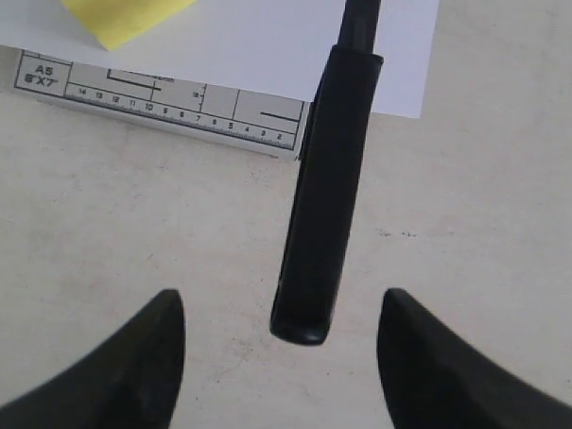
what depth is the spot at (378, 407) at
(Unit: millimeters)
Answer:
319 mm.
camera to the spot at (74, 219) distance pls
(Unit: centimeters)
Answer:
31.6 cm.
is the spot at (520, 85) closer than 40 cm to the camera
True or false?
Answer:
True.
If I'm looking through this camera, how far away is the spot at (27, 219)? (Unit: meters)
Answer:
0.315 m.
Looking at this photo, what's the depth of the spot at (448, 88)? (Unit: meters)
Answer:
0.320 m.
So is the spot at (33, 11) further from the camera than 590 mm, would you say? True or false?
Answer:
False.
